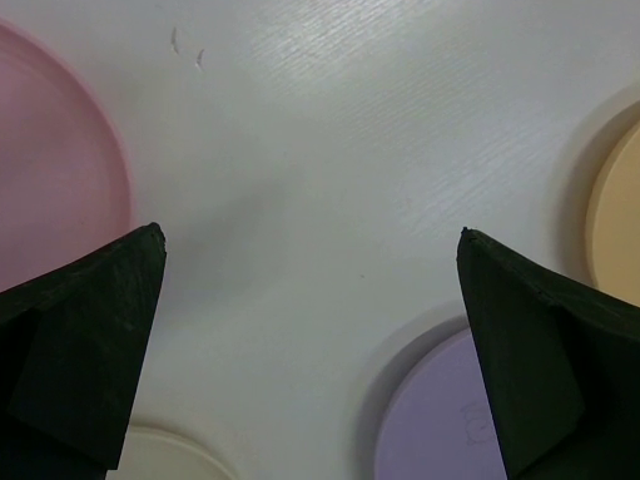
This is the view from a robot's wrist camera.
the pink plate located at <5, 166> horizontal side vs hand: Left
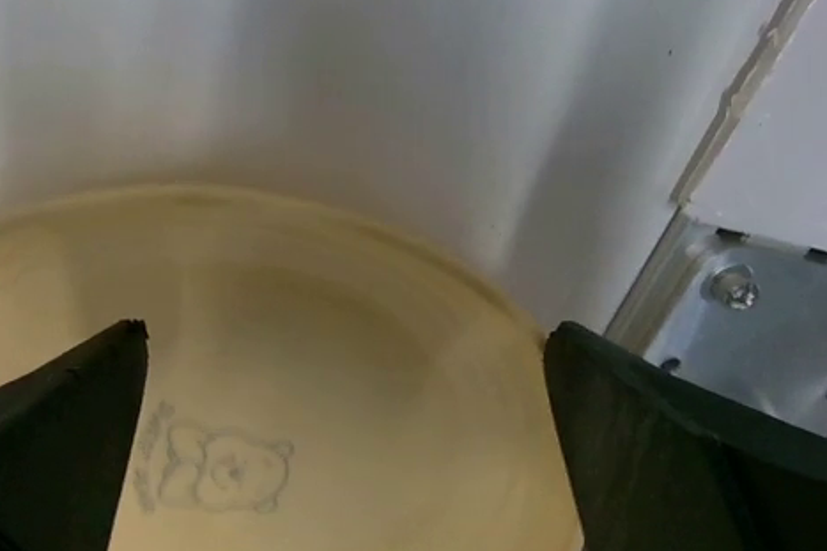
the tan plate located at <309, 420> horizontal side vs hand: Left
